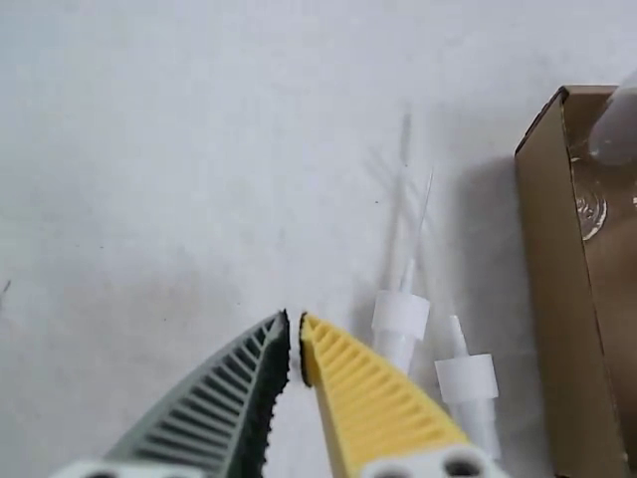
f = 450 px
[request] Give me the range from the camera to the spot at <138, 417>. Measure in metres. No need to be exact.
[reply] 0.18 metres.
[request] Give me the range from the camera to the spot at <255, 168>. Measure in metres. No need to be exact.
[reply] 0.22 metres.
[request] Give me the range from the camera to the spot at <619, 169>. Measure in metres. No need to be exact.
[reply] 0.22 metres.
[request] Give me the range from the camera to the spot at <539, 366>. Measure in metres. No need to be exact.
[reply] 0.19 metres.
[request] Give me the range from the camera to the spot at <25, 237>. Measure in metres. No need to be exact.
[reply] 0.21 metres.
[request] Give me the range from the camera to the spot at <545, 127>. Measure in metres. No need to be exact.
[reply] 0.19 metres.
